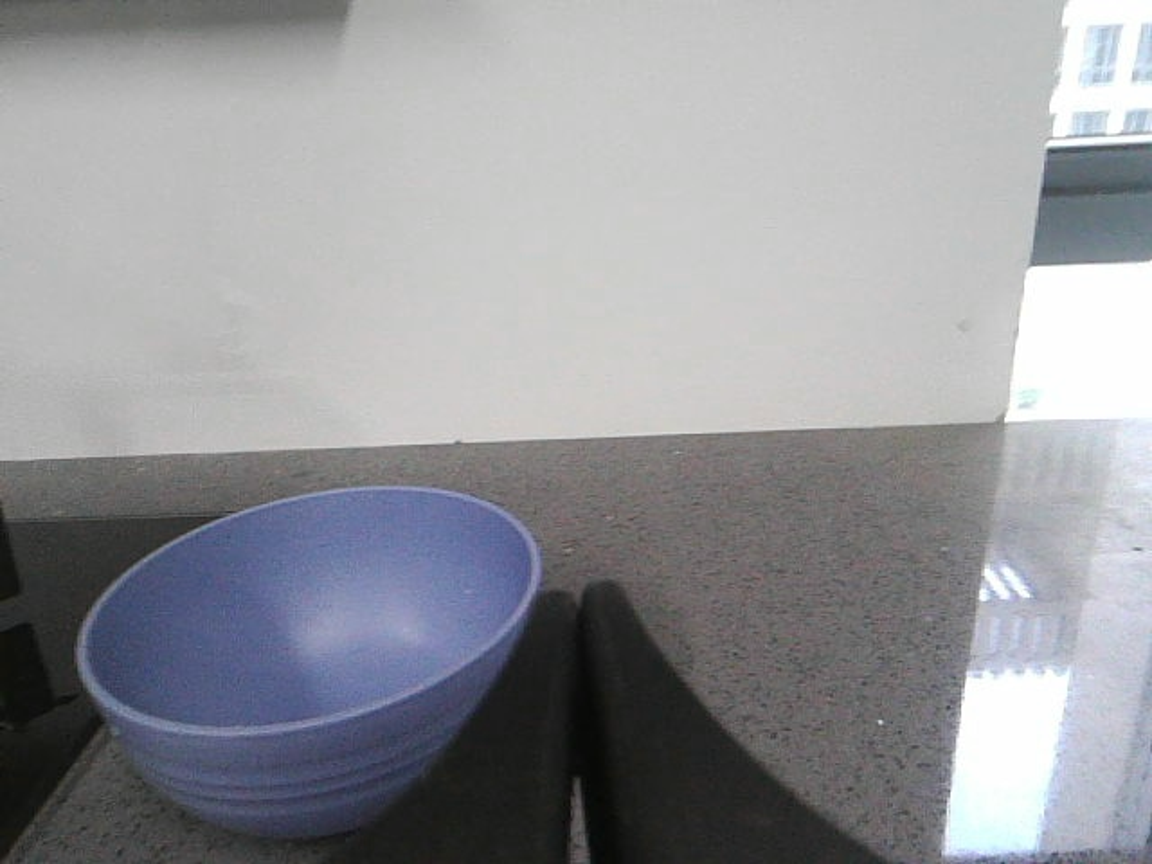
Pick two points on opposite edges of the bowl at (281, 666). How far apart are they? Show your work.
Real size ≈ 14.9 cm
Opposite edges: (154, 786), (460, 493)
Size in pixels = √((460 - 154)² + (786 - 493)²) = 424 px
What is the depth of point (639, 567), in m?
0.45
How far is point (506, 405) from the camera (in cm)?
60.7
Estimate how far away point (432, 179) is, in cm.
54.8
